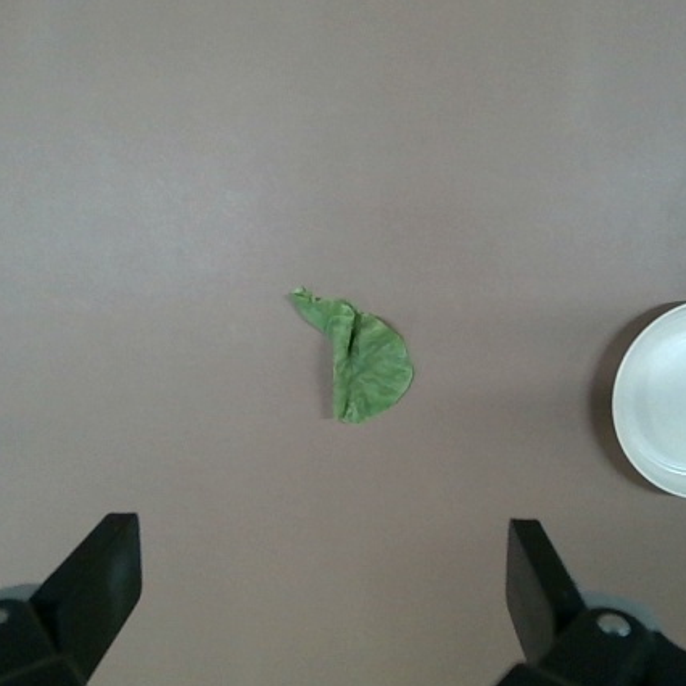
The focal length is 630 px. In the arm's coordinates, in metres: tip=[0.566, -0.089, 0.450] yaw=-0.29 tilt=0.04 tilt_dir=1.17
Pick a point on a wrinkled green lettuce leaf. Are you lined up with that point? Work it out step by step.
Wrinkled green lettuce leaf: pixel (371, 359)
Going straight down, the gripper lands at: (352, 355)
Offset right in the image ~ 0.017 m
Offset up in the image ~ -0.004 m
Image right, in the arm's axes = (cos(yaw), sin(yaw)) = (cos(-0.29), sin(-0.29)) = (0.958, -0.286)
Image up, in the arm's axes = (-sin(yaw), cos(yaw)) = (0.286, 0.958)
Move = offset right * image right + offset up * image up = 0.017 * (0.958, -0.286) + (-0.004) * (0.286, 0.958) = (0.015, -0.009) m
Target = tip + move = (0.566, -0.089) + (0.015, -0.009) = (0.581, -0.098) m
Length of the move = sqrt(0.015**2 + (-0.009)**2) = 0.017 m
Lined up (within 0.02 m)? 0.017 < 0.02, so yes
